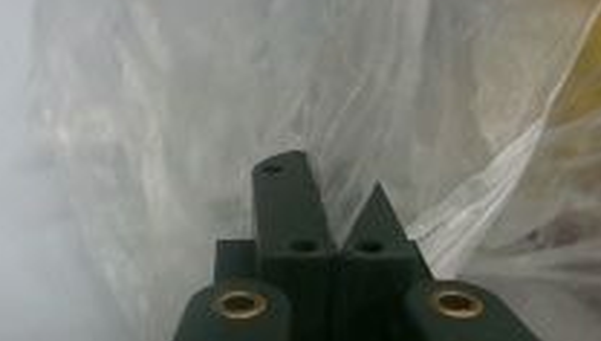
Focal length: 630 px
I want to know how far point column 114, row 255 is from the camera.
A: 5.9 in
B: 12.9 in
A
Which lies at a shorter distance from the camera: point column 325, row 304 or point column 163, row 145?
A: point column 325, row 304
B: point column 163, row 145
A
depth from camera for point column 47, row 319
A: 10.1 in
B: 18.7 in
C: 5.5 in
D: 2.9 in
C
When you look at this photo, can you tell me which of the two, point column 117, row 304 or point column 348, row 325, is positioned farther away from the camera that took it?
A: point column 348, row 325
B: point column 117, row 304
B
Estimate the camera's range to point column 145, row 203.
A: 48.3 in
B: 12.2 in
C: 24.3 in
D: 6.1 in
D
